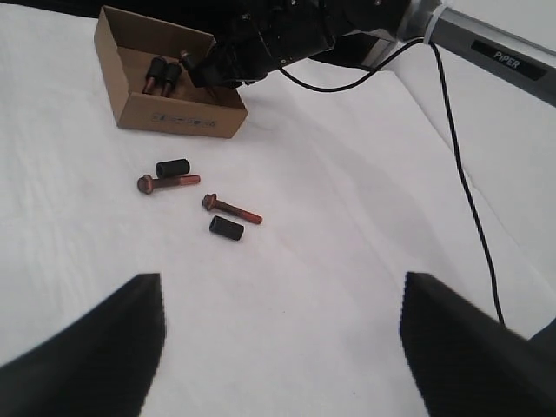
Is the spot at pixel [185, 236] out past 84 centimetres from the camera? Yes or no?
no
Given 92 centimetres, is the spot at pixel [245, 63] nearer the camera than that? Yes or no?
yes
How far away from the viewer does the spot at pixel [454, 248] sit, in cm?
approx. 67.8 centimetres
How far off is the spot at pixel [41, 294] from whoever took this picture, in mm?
approx. 335 millimetres
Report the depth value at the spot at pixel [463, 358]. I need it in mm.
approx. 85 millimetres
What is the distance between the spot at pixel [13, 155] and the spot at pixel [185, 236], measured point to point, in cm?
approx. 17.1 centimetres
